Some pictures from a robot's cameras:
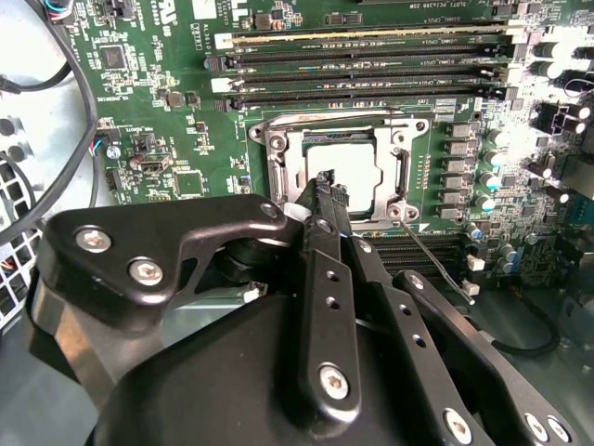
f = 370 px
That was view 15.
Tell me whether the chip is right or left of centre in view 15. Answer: left
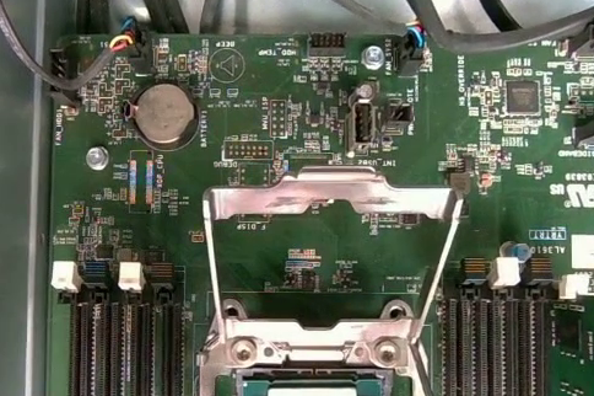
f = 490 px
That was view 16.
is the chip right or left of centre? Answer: right
